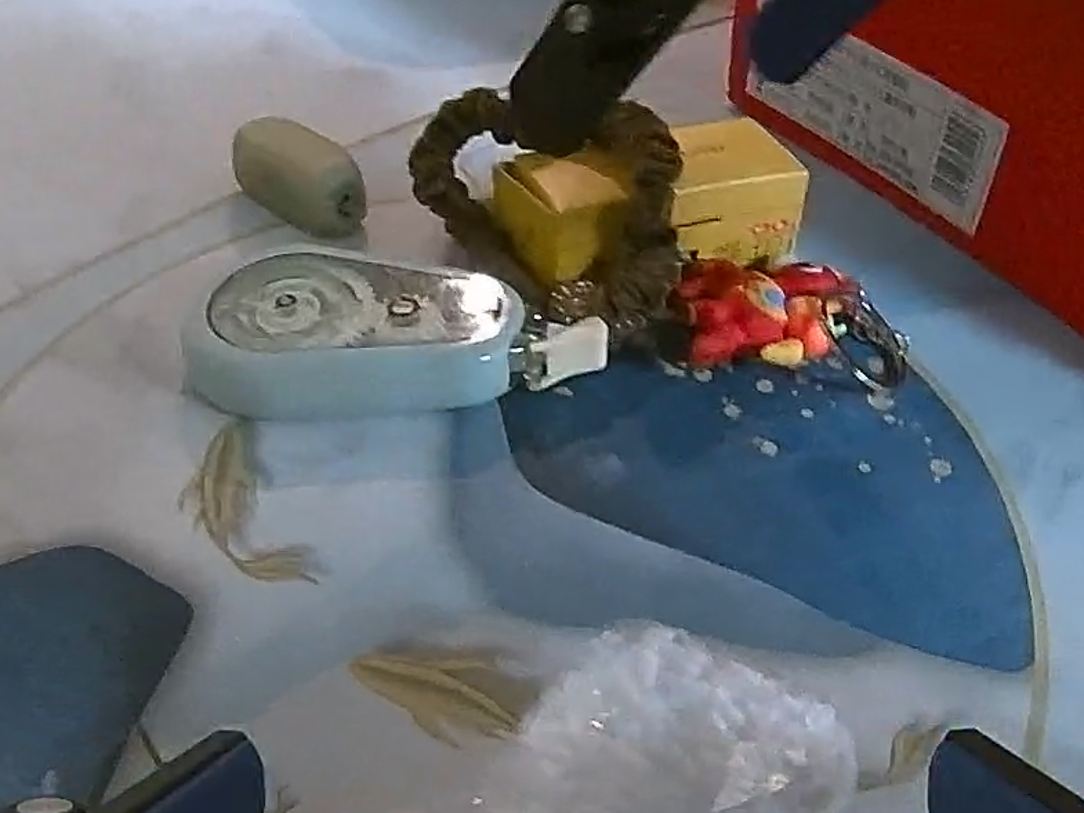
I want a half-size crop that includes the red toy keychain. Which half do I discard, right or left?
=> left
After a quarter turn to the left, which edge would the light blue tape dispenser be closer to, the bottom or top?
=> bottom
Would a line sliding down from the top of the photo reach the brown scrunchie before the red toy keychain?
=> yes
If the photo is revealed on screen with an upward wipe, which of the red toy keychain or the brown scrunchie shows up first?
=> the red toy keychain
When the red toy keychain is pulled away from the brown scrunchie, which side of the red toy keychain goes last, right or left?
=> left
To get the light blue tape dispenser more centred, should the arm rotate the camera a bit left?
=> yes
